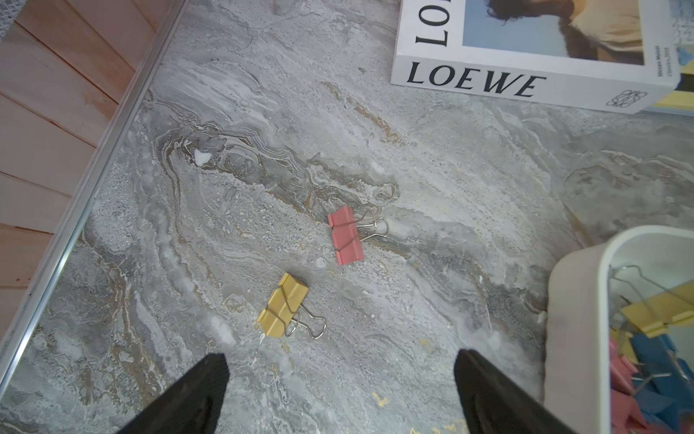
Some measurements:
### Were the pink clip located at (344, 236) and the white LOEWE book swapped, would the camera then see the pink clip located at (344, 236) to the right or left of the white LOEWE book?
right

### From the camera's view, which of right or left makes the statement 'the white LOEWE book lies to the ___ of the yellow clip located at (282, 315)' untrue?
left

